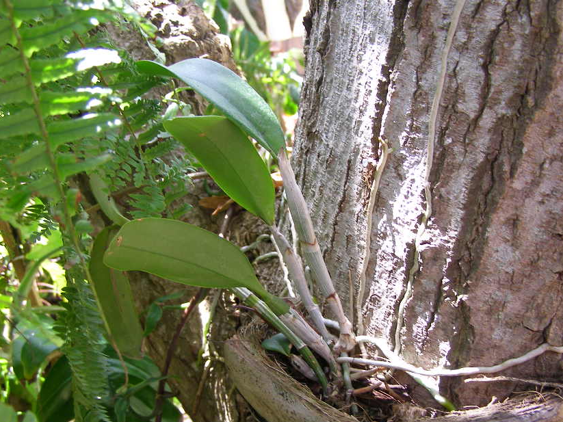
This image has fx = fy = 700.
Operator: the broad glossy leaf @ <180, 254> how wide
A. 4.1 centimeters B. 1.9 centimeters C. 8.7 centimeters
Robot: A. 4.1 centimeters
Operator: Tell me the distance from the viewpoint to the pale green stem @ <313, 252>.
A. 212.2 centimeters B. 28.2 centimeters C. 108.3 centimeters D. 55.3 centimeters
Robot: D. 55.3 centimeters
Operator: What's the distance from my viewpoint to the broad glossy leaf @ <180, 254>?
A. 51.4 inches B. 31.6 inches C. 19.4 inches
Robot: C. 19.4 inches
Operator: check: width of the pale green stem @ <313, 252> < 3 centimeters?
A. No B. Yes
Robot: B. Yes
